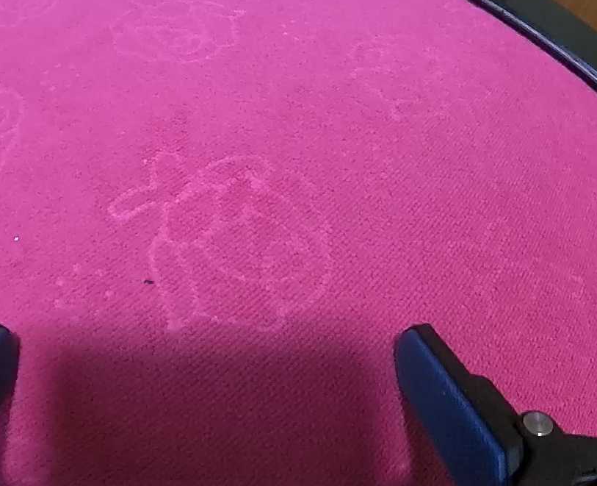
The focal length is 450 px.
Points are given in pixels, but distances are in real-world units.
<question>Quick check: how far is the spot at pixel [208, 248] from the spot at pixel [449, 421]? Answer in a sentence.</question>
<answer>A string stretched from the spot at pixel [208, 248] to the spot at pixel [449, 421] would measure 80 millimeters.</answer>
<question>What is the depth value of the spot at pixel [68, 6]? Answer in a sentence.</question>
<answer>The picture puts the spot at pixel [68, 6] at a depth of 182 millimeters.</answer>
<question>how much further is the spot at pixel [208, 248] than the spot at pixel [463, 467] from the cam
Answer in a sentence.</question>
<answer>The depth gap between the spot at pixel [463, 467] and the farther spot at pixel [208, 248] is 49 millimeters.</answer>
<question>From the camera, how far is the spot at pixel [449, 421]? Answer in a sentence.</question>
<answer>From the viewpoint of this photo, the spot at pixel [449, 421] is 88 millimeters away.</answer>
